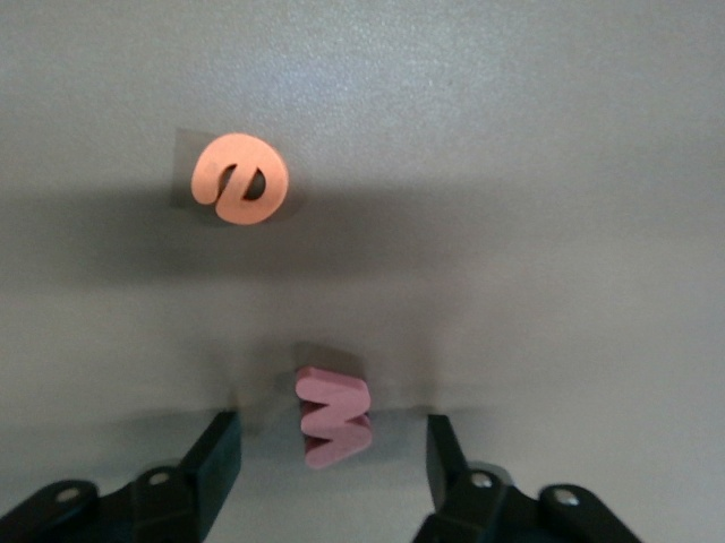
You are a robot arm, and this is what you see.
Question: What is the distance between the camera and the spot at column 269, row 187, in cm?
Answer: ~12.5 cm

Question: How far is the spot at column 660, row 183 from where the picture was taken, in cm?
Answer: ~14.0 cm

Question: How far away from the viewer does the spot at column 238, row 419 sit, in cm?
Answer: ~15.3 cm

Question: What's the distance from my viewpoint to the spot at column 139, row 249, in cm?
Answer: ~13.5 cm

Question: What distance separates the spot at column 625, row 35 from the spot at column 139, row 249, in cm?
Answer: ~16.0 cm

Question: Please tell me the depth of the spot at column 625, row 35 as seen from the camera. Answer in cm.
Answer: ~12.8 cm

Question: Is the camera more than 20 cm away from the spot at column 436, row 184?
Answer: no

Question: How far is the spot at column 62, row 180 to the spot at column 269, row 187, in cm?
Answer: ~6.2 cm

